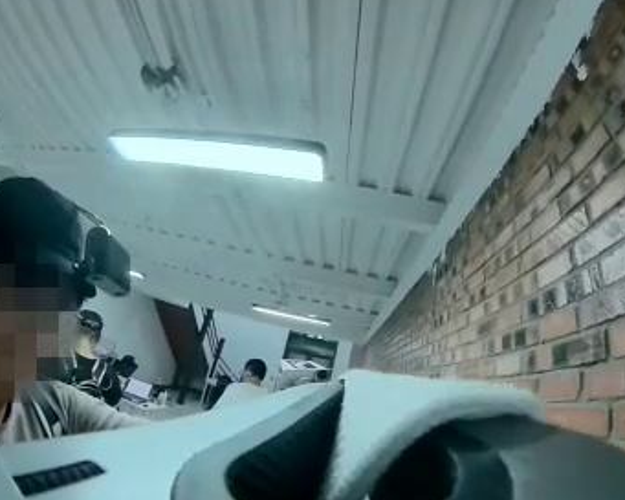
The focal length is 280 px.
pixel <241, 350> observed depth (metres)	6.82
pixel <312, 222> camera distance (metres)	2.25
depth offset pixel <230, 284> relative to pixel <208, 92> (metres)	3.08
pixel <349, 315> camera distance (metres)	4.15
estimated depth of pixel <343, 97> (metres)	1.19
pixel <345, 101> distance from lens (metres)	1.20
range pixel <241, 350> to pixel <349, 315> (metres)	3.90
